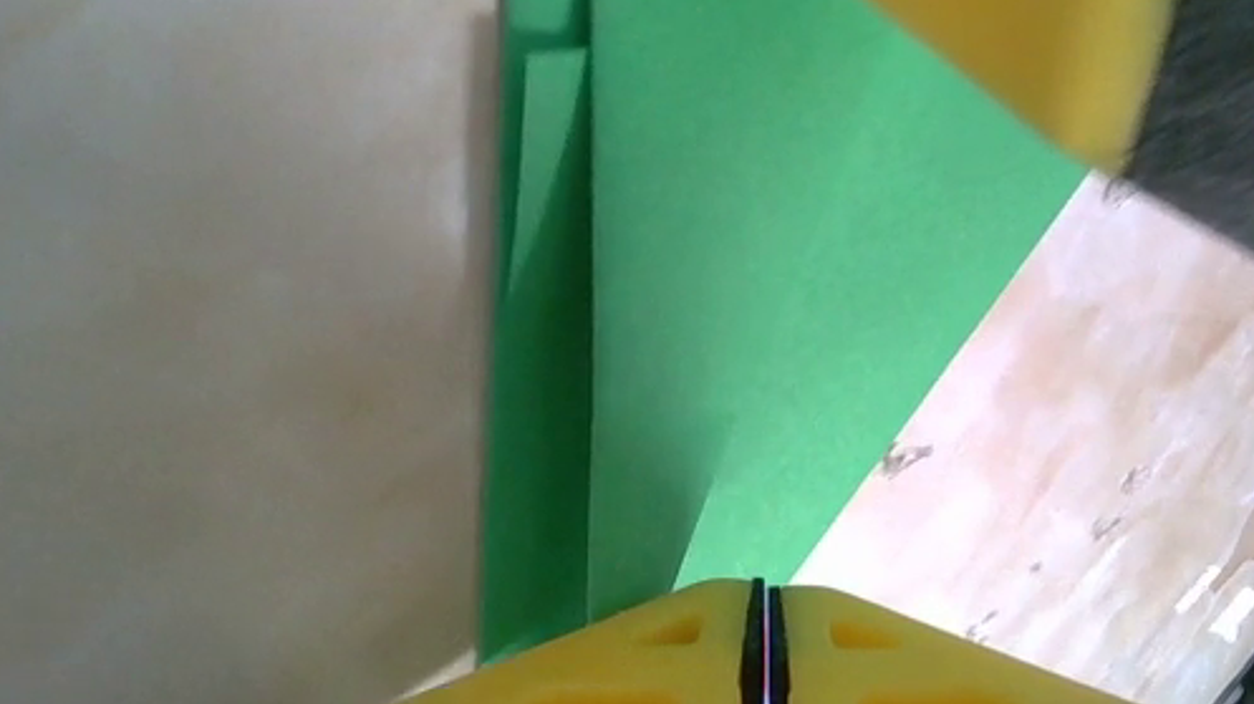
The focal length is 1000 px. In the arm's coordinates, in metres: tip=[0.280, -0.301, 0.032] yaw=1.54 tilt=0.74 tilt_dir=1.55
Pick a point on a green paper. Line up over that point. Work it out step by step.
Green paper: pixel (778, 288)
Where the gripper would land: (707, 578)
Offset right in the picture ≈ 0.007 m
Offset up in the picture ≈ 0.031 m
Picture right, in the arm's axes = (cos(yaw), sin(yaw)) = (cos(1.54), sin(1.54)) = (0.031, 1.000)
Picture up, in the arm's axes = (-sin(yaw), cos(yaw)) = (-1.000, 0.031)
Move = offset right × picture right + offset up × picture up = 0.007 × (0.031, 1.000) + 0.031 × (-1.000, 0.031) = (-0.031, 0.008) m
Target = tip + move = (0.280, -0.301) + (-0.031, 0.008) = (0.249, -0.293) m
Length of the move = √((-0.031)² + 0.008²) = 0.032 m
Already lined up (within 0.02 m)? 0.032 ≥ 0.02, so no
